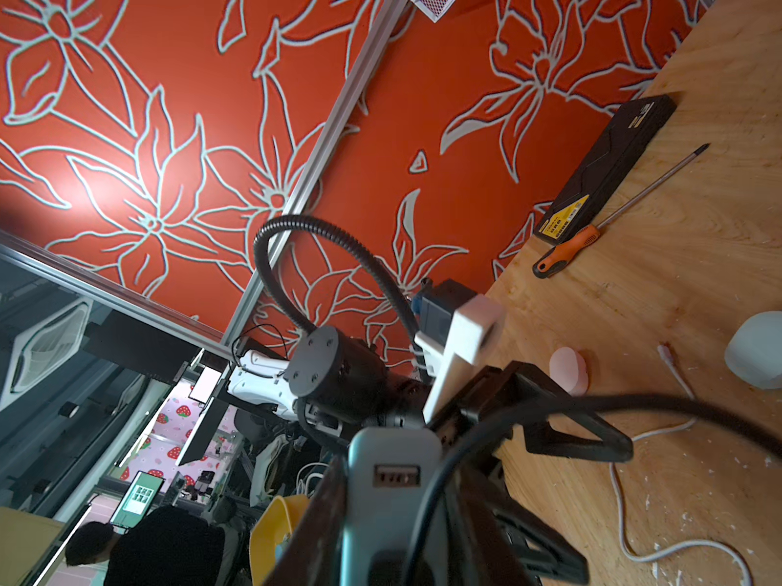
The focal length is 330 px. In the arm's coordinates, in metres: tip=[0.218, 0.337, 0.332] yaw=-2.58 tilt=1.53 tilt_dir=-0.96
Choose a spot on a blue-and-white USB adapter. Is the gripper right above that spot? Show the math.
Blue-and-white USB adapter: at (384, 452)
Where the gripper would land: (399, 472)
Offset right in the picture ≈ 0.006 m (measured in the arm's xy plane; from this camera angle, the point appears left of the landing spot)
Offset up in the picture ≈ -0.002 m
Picture right, in the arm's axes = (cos(yaw), sin(yaw)) = (cos(-2.58), sin(-2.58)) = (-0.846, -0.533)
Picture up, in the arm's axes = (-sin(yaw), cos(yaw)) = (0.533, -0.846)
Move = offset right × picture right + offset up × picture up = 0.006 × (-0.846, -0.533) + (-0.002) × (0.533, -0.846) = (-0.006, -0.002) m
Goal = tip + move = (0.218, 0.337) + (-0.006, -0.002) = (0.212, 0.335) m
Distance to move = √((-0.006)² + (-0.002)²) = 0.006 m
Lined up (within 0.02 m)? 0.006 < 0.02, so yes
